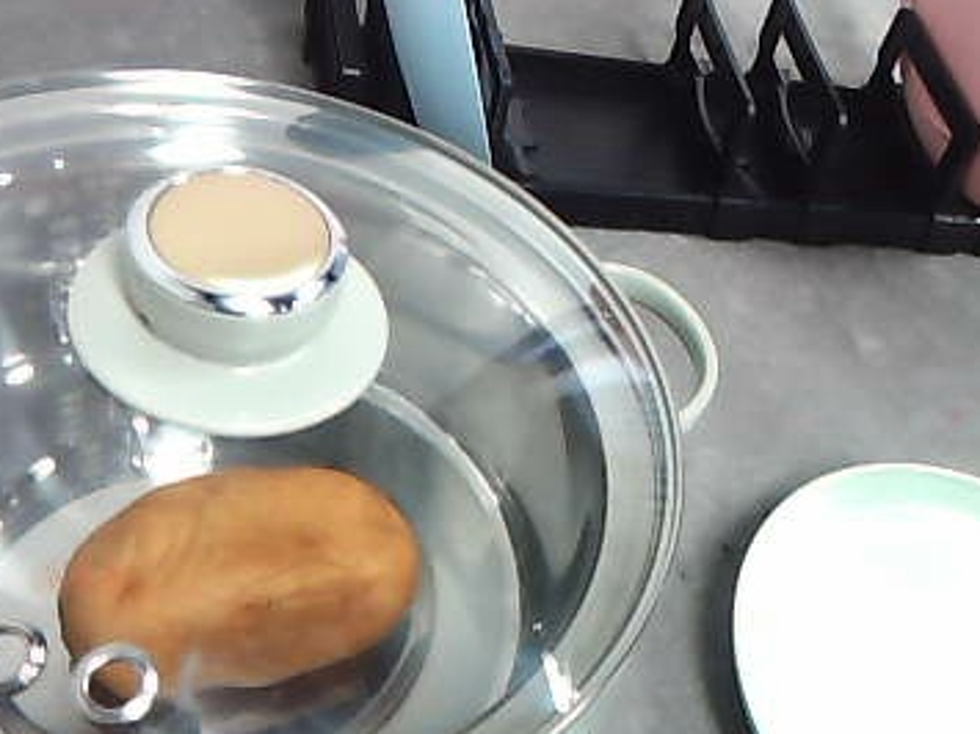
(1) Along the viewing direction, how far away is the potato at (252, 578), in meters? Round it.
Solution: 0.33 m
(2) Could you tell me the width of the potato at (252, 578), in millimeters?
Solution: 60 mm
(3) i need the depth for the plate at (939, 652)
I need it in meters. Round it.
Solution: 0.52 m
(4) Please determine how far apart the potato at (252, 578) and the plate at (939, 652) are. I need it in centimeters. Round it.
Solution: 30 cm
